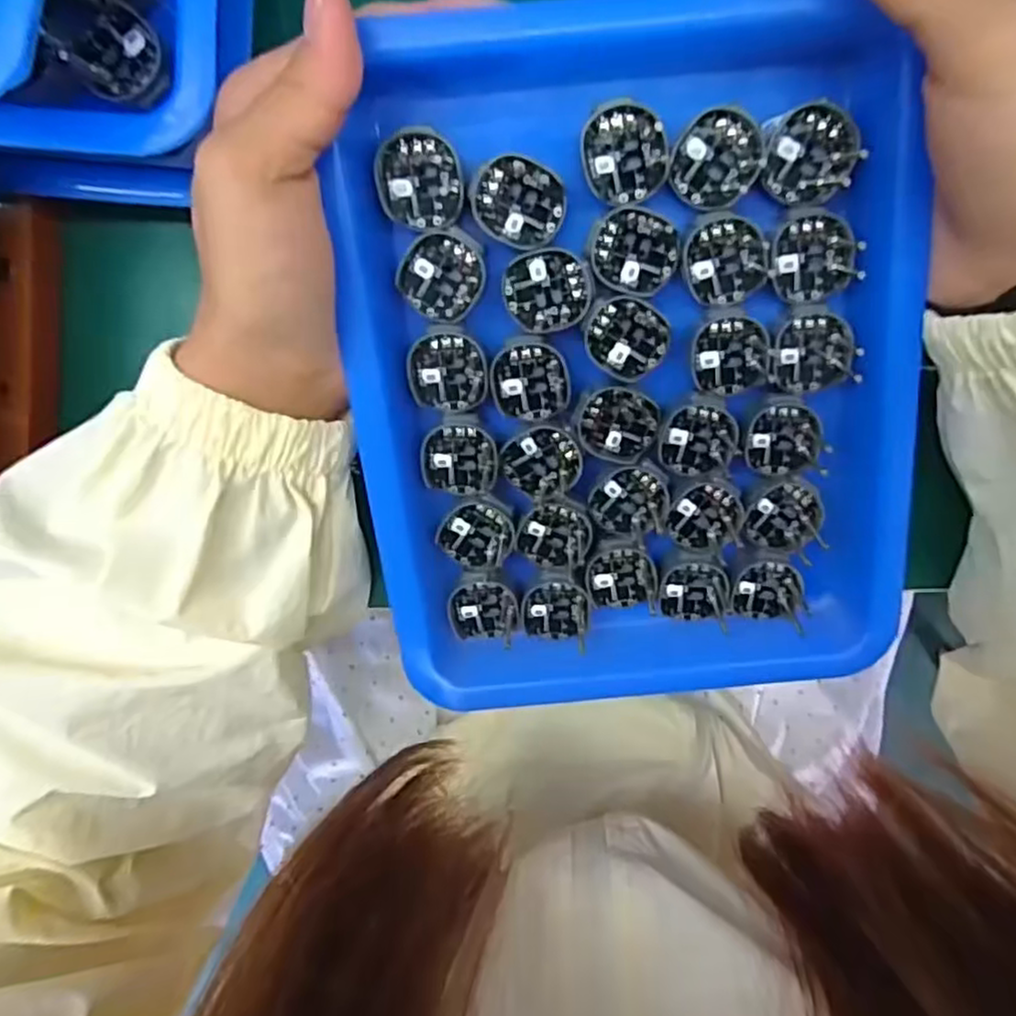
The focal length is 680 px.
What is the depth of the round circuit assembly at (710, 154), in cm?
20.4
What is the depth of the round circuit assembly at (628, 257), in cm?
21.0
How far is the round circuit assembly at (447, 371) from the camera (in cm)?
22.3
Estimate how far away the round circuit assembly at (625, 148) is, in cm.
20.3
